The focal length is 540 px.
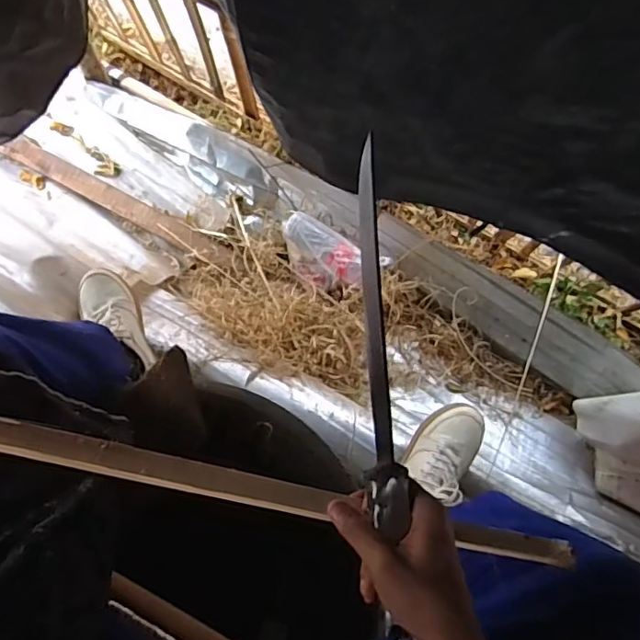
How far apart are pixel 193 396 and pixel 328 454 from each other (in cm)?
19.6

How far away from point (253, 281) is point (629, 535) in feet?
2.714

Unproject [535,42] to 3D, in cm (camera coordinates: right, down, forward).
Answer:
(17.4, -22.5, 43.2)

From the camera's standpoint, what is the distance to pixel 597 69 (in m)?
0.429

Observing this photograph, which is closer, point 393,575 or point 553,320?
point 393,575

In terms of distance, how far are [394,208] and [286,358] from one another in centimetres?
46.2

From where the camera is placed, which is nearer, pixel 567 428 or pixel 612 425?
pixel 612 425

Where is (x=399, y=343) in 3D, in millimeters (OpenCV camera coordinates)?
(165, 48, 1117)

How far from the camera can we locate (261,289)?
1.106 meters

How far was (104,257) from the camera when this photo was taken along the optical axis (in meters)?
1.111

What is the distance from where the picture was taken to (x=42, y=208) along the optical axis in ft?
3.893

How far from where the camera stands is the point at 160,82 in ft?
4.479

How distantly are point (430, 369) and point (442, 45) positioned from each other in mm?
738

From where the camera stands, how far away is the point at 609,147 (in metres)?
0.503

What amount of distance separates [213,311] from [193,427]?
42.0 centimetres

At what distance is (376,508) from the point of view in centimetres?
39.5

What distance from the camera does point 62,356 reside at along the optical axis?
0.673 metres

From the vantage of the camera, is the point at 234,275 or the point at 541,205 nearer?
the point at 541,205

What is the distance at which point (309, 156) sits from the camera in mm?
664

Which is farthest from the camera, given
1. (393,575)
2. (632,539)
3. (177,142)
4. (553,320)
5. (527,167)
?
(177,142)

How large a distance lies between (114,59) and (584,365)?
1.313 m

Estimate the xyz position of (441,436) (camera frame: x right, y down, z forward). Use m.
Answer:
(0.199, 0.190, 0.885)

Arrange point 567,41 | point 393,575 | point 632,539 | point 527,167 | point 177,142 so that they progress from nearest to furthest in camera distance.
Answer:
point 393,575, point 567,41, point 527,167, point 632,539, point 177,142
